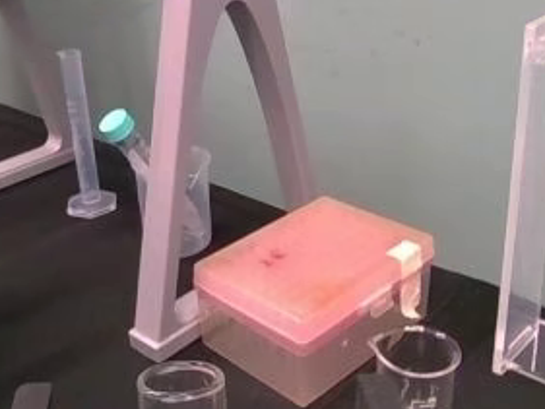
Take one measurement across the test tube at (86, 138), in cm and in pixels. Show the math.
Real span ≈ 11.1 cm
Endpoints: (84, 81), (91, 218)
Span in pixels = √((91 − 84)² + (218 − 81)²) = 137 px
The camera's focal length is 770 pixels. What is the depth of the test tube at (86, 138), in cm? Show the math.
Depth = focal length × real span ÷ span in pixels = 770 × 11.1 ÷ 137 = 62.4 cm
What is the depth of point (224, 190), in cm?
63.6
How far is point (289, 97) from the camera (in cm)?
47.1
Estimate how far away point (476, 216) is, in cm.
77.8
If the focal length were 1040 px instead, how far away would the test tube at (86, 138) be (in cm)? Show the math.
Depth = focal length × real span ÷ span in pixels = 1040 × 11.1 ÷ 137 = 84.3 cm
